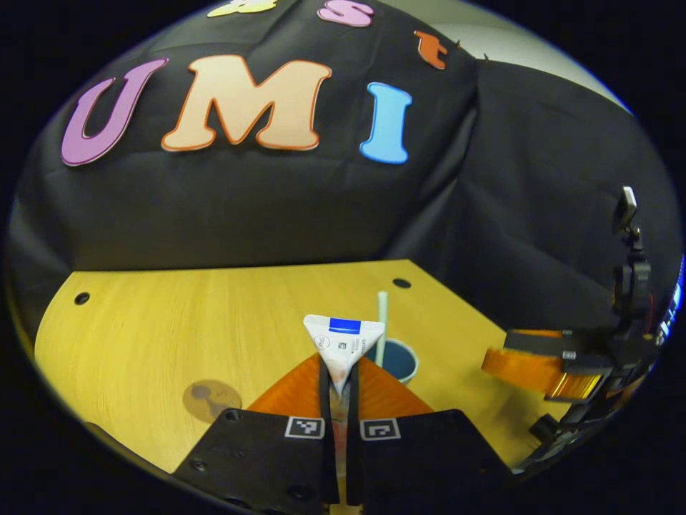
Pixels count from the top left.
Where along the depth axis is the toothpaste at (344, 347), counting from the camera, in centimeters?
12.8
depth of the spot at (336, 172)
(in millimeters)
527
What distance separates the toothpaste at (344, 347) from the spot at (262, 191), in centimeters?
45.5
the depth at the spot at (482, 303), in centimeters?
72.1
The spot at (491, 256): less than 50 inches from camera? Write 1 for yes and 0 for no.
1
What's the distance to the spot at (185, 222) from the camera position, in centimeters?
42.2
